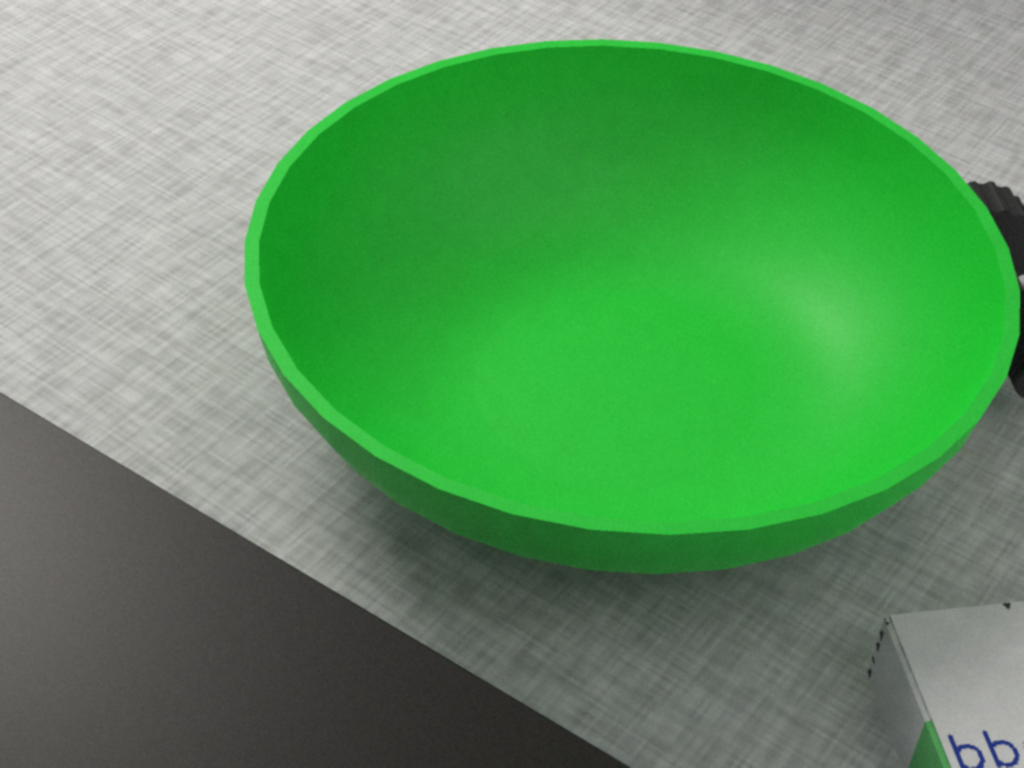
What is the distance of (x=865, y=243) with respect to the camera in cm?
38.8

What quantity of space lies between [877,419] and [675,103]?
102mm

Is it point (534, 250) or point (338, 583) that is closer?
point (338, 583)

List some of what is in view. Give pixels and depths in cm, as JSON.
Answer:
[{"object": "bowl", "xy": [630, 302], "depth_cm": 39.6}]

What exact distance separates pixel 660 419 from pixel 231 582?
0.121 meters

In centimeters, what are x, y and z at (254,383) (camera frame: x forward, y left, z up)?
(37.6, 5.9, 0.0)

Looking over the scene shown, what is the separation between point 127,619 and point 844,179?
0.208 metres

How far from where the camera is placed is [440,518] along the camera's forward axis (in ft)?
0.998

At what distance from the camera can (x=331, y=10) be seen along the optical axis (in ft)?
1.626

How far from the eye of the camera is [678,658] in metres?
0.324

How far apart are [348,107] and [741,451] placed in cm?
12.1

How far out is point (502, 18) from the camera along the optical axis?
49.6 centimetres

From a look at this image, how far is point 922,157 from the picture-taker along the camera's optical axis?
376 millimetres

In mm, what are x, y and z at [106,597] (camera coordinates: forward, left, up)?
(277, 69, -36)

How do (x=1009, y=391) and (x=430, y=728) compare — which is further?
(x=1009, y=391)

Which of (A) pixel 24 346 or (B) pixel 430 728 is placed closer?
(B) pixel 430 728

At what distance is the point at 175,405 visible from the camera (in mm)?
370

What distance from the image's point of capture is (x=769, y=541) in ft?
0.971
